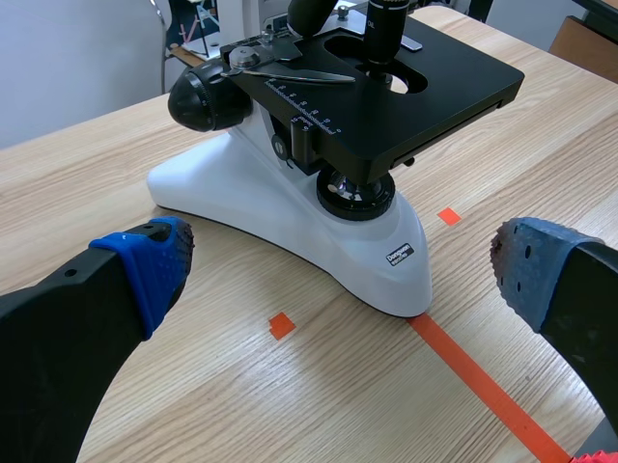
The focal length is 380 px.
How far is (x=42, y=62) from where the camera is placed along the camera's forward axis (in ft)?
3.764

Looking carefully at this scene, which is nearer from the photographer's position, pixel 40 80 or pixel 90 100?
pixel 40 80

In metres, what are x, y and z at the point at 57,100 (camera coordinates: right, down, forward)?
(-0.833, -0.450, 1.226)

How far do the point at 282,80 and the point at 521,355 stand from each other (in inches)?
11.28

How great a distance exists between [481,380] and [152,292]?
11.35 inches

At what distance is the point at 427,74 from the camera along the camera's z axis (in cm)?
22.7

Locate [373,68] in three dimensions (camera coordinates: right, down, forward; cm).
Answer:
(3.9, -11.0, 24.3)

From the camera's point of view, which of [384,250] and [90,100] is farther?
[90,100]

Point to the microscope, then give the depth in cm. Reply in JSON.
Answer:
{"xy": [327, 183], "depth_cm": 30.8}

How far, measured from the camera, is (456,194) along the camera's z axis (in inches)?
16.96

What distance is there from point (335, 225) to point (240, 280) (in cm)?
11.0

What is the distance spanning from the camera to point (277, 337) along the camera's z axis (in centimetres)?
32.2

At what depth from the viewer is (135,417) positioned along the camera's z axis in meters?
0.281

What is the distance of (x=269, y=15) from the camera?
28.5 cm

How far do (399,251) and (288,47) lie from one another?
0.171 meters

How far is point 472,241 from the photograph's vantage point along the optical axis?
0.389 metres

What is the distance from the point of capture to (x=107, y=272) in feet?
0.268

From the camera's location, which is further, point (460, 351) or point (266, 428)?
point (460, 351)
